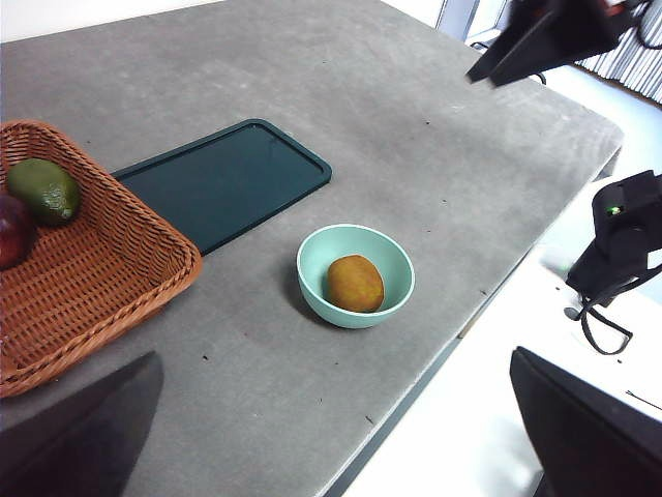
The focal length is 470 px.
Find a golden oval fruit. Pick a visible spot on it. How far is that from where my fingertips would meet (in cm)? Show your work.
Where the fingertips would meet: at (342, 361), depth ≈ 12.3 cm
Golden oval fruit: at (354, 283), depth ≈ 46.4 cm
Ahead = object depth − fingertip depth = 46.4 − 12.3 = 34.1 cm
Right of the fingertips ≈ 1.4 cm
Down from the fingertips ≈ 0.4 cm
Distance = √(ahead² + right² + down²) = √(34.1² + 1.4² + 0.4²) = 34.1 cm
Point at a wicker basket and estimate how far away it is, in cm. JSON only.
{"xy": [104, 281], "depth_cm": 45.4}
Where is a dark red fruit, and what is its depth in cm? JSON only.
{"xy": [12, 231], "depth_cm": 41.7}
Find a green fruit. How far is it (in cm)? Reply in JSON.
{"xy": [44, 191], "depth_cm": 45.0}
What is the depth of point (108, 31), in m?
0.795
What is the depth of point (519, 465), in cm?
41.7
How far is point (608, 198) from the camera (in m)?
0.513
